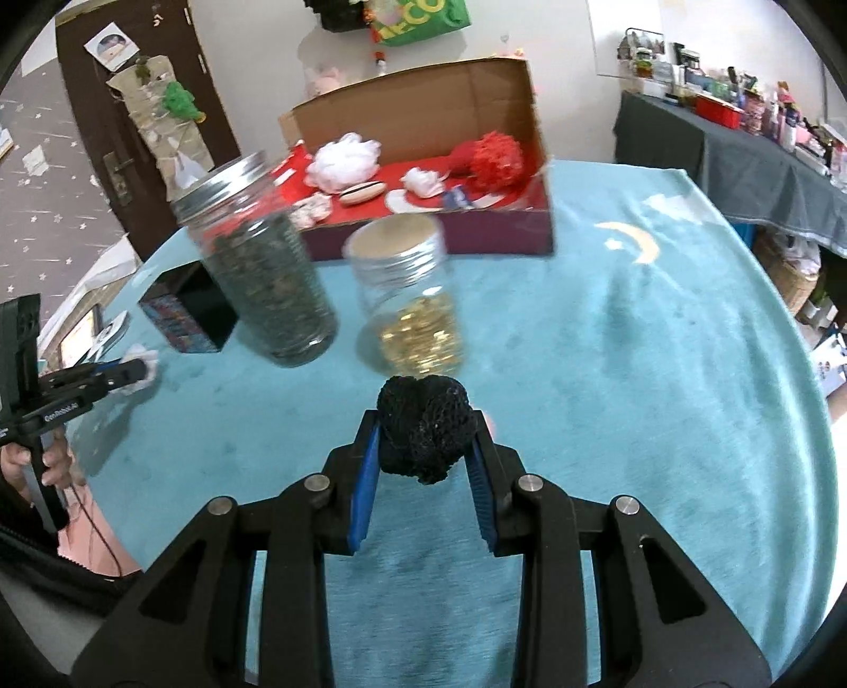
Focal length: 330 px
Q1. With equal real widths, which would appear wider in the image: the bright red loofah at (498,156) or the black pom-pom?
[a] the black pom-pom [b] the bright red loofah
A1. [a]

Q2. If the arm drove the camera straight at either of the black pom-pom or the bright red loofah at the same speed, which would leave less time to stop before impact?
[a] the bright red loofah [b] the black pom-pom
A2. [b]

